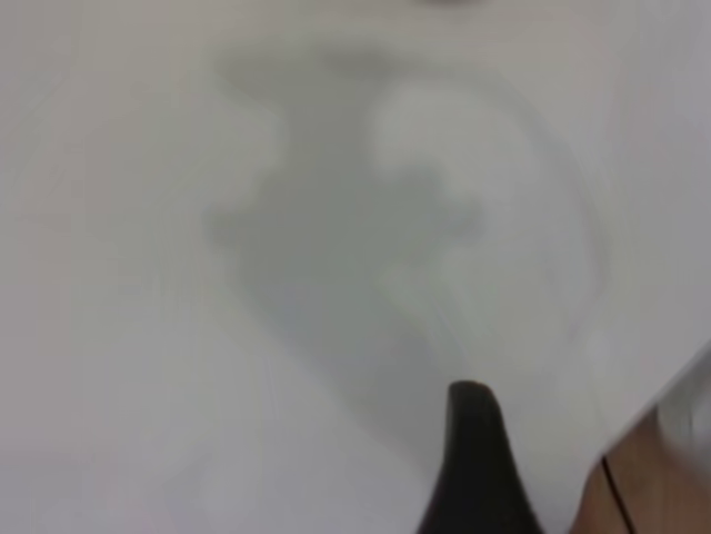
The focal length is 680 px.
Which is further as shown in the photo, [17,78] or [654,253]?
[654,253]

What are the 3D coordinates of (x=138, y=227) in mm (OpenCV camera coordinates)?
(-136, -29, 413)

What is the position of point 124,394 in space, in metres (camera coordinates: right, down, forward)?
(-0.153, 0.077, 0.442)

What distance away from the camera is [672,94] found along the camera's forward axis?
16.03 inches

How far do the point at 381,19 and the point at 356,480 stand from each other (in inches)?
11.66

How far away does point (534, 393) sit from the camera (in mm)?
456

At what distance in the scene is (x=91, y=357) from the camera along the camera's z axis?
43.4 cm

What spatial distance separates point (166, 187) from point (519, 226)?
0.216 m

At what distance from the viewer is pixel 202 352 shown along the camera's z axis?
0.437 metres

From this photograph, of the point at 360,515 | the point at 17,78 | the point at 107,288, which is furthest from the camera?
the point at 360,515

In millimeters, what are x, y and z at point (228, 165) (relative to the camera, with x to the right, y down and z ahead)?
(-80, -65, 406)

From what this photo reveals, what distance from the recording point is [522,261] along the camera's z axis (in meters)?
0.431

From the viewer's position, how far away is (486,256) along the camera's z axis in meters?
0.429

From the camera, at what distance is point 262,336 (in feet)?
1.430

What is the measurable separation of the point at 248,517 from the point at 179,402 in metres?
0.097

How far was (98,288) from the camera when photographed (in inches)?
16.62

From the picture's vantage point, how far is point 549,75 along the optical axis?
1.314 ft

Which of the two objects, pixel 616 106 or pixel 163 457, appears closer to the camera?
pixel 616 106

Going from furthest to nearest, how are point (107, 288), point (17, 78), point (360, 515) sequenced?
point (360, 515) → point (107, 288) → point (17, 78)

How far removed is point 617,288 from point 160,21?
318 mm

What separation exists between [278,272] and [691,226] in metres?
0.260

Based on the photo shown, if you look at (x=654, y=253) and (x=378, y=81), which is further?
(x=654, y=253)

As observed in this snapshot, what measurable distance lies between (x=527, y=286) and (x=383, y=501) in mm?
178
